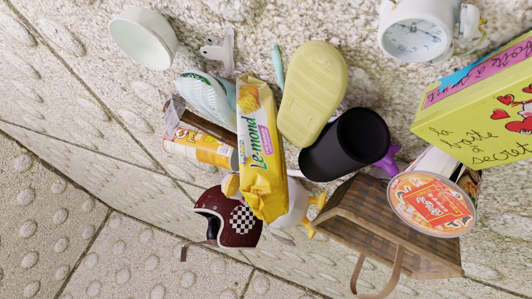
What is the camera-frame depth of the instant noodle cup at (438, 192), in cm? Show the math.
Edge pixels: (390, 179), (474, 223)
Actual span across the view: about 14.3 cm
Apparent span = sqrt((474 - 390)^2 + (223 - 179)^2) = 95 px
Focal length: about 380 px
Distance = focal length * actual span / apparent span = 380 * 14.3 / 95 = 57.2 cm
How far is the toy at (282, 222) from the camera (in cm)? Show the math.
Edge pixels: (221, 180), (320, 209)
Actual span across the view: about 26.6 cm
Apparent span = sqrt((320 - 221)^2 + (209 - 180)^2) = 103 px
Distance = focal length * actual span / apparent span = 380 * 26.6 / 103 = 98.1 cm
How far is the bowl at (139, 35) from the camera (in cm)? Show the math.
Edge pixels: (119, 14), (171, 66)
Actual span across the view: about 12.5 cm
Apparent span = sqrt((171 - 119)^2 + (66 - 14)^2) = 74 px
Distance = focal length * actual span / apparent span = 380 * 12.5 / 74 = 64.2 cm
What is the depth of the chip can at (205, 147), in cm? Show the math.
Edge pixels: (163, 136), (238, 158)
Actual span across the view: about 20.0 cm
Apparent span = sqrt((238 - 163)^2 + (158 - 136)^2) = 78 px
Distance = focal length * actual span / apparent span = 380 * 20.0 / 78 = 97.4 cm
